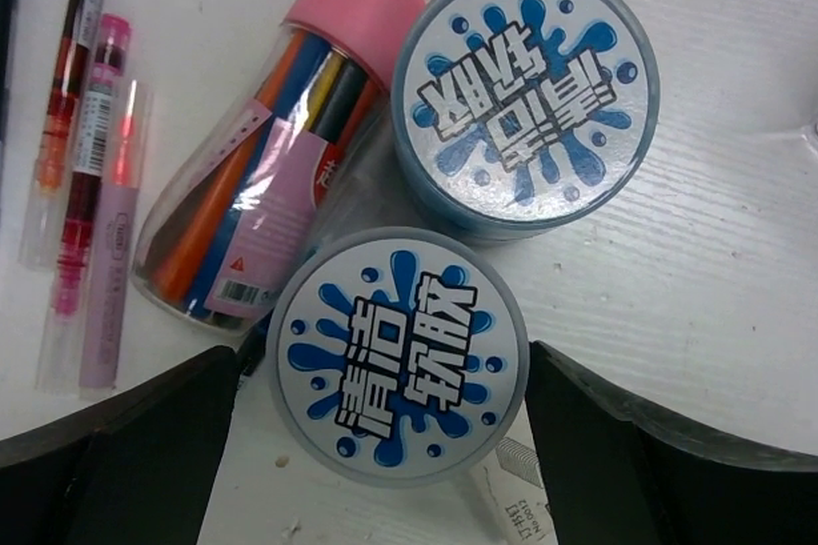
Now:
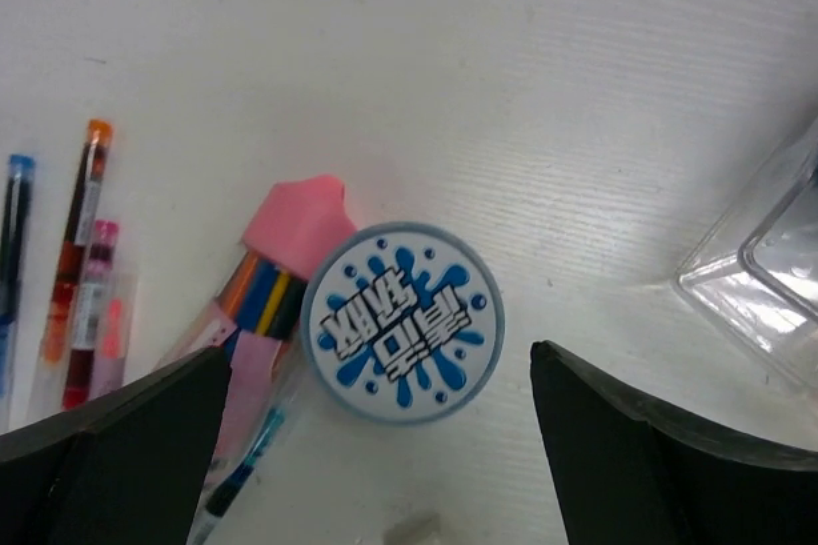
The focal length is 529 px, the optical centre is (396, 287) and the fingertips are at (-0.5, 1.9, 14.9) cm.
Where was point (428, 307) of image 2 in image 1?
[560, 77]
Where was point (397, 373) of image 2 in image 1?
[516, 161]
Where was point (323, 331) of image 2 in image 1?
[421, 101]
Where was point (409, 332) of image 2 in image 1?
[534, 108]
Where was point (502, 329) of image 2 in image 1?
[656, 111]
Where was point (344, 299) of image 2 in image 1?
[450, 61]
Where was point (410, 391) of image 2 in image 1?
[532, 184]
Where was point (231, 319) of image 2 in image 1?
[268, 108]
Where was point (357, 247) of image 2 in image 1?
out of view
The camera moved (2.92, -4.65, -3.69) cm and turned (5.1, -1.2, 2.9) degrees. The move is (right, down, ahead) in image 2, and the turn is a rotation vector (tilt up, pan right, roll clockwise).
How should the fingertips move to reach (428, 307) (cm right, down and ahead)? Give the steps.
Same point in image 1: (560, 77)
Lens distortion: small
With the camera's turn undone = (560, 77) rotated by (-5.1, 1.2, -2.9) degrees = (557, 121)
Parallax in y = 121 - 307 = -186 px
Pixels from centre = 121 - 287 = -166 px
Depth = (focal length * move down - pixels from centre * move ahead) / parallax = (529 * (-4.65) - (-166) * (-3.69)) / (-186) = (-2459.85 - 612.54) / (-186) = -3072.39 / (-186) = 16.5 cm
Right of the camera = (x - centre x) * depth / focal length = (428 - 396) * 16.5 / 529 = 1.0 cm
Down from the camera = (y - centre y) * depth / focal length = (307 - 287) * 16.5 / 529 = 0.6 cm
From the fingertips = (right, down, depth) - fingertips = (1.0, 0.6, 16.5) - (-0.5, 1.9, 14.9) = (1.5, -1.3, 1.6) cm
Between the fingers? no
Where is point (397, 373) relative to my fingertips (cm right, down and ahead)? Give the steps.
Same point in image 1: (516, 161)
Lens distortion: small
With the camera's turn undone = (516, 161) rotated by (-5.1, 1.2, -2.9) degrees = (520, 203)
Parallax in y = 203 - 373 = -170 px
Pixels from centre = 203 - 287 = -84 px
Depth = (focal length * move down - pixels from centre * move ahead) / parallax = (529 * (-4.65) - (-84) * (-3.69)) / (-170) = (-2459.85 - 309.96) / (-170) = -2769.81 / (-170) = 16.3 cm
Right of the camera = (x - centre x) * depth / focal length = (397 - 396) * 16.3 / 529 = 0.0 cm
Down from the camera = (y - centre y) * depth / focal length = (373 - 287) * 16.3 / 529 = 2.6 cm
From the fingertips = (right, down, depth) - fingertips = (0.0, 2.6, 16.3) - (-0.5, 1.9, 14.9) = (0.5, 0.7, 1.4) cm
Between the fingers? maybe
